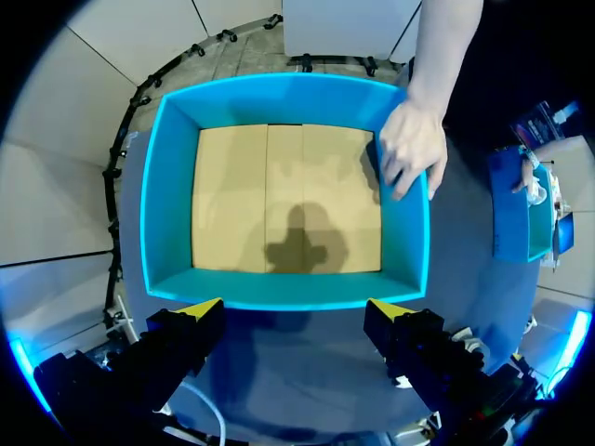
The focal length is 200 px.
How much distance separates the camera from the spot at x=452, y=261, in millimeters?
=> Around 348 millimeters
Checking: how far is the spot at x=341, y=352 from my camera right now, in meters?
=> Around 0.345 meters
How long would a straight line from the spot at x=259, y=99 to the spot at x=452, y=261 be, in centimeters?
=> Around 51.3 centimeters
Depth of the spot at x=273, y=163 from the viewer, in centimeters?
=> Around 33.9 centimeters
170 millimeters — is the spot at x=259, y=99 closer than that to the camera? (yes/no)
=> No
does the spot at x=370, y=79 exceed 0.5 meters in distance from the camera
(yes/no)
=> Yes
